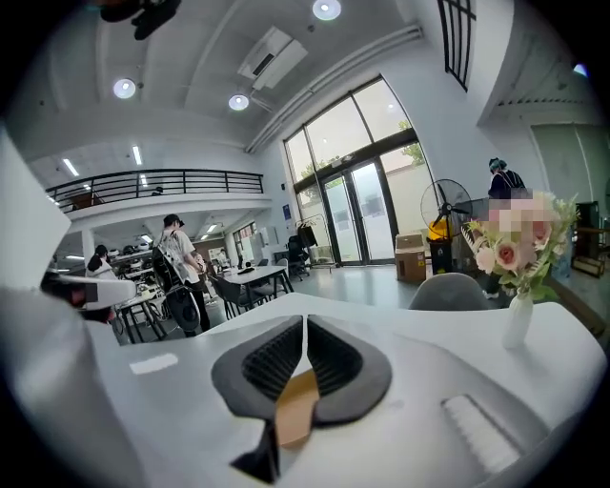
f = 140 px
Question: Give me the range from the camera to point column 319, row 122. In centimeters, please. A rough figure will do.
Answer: Depth: 350 centimeters.

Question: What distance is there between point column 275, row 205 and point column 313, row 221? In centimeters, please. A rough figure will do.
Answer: They're about 157 centimeters apart.

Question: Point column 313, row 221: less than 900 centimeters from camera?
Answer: yep

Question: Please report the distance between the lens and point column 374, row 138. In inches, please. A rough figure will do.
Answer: It's roughly 106 inches from the lens.

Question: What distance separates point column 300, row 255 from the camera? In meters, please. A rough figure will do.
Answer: The camera is 3.77 meters from point column 300, row 255.

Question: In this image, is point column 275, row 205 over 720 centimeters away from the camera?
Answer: nope

